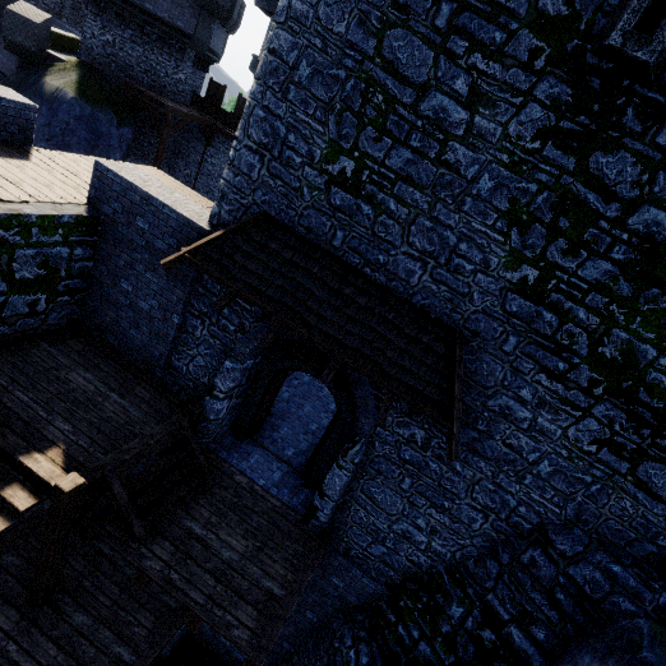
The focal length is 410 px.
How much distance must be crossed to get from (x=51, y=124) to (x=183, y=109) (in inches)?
235

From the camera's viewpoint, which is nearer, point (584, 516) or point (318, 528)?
point (584, 516)

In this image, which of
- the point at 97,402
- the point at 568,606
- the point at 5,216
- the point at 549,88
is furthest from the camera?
the point at 97,402

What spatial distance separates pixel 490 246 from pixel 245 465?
7309mm

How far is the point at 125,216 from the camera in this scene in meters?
8.98

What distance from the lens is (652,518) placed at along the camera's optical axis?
6.49 metres

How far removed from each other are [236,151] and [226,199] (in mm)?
898

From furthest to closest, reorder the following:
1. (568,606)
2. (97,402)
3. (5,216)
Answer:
1. (97,402)
2. (5,216)
3. (568,606)

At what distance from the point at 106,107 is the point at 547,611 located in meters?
25.8

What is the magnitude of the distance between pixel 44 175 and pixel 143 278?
10.7 feet

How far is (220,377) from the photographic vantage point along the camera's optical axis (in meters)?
8.92

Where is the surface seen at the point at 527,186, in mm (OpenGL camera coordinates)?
(2959, 2201, -6100)

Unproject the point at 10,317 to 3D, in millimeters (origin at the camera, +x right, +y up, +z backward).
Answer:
(-6476, 299, -8662)

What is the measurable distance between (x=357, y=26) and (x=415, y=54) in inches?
40.7

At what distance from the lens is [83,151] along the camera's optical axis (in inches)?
809

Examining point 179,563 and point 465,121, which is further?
point 179,563

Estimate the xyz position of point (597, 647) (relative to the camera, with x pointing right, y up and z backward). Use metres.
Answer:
(4.07, -4.83, -5.87)

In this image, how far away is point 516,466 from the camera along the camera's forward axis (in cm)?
717

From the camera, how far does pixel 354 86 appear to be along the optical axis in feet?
22.1

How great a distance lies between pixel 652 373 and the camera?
6013 mm

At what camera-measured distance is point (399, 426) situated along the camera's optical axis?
7.86 metres

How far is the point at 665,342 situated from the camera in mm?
5859

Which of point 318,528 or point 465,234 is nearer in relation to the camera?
point 465,234
